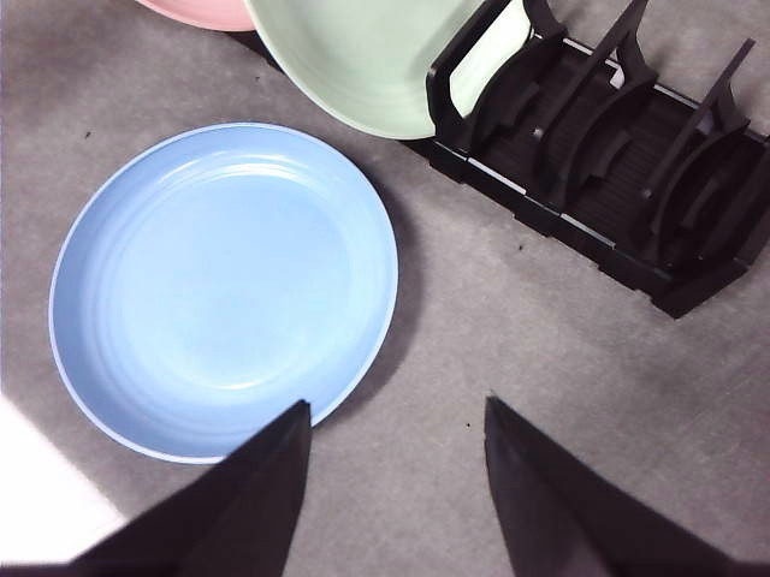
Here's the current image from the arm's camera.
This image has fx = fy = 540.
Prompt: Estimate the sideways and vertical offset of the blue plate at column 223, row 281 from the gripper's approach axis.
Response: left: 103 millimetres / down: 43 millimetres

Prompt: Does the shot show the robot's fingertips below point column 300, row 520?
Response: no

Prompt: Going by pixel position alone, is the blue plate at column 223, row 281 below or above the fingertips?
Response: above

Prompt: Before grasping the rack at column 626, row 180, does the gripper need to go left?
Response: no

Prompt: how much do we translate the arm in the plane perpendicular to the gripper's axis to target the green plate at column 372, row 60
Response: left: 13 millimetres / up: 80 millimetres

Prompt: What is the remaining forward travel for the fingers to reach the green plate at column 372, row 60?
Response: 230 millimetres

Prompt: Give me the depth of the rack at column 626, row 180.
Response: 317 millimetres

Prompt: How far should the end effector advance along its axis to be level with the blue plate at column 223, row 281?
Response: 200 millimetres

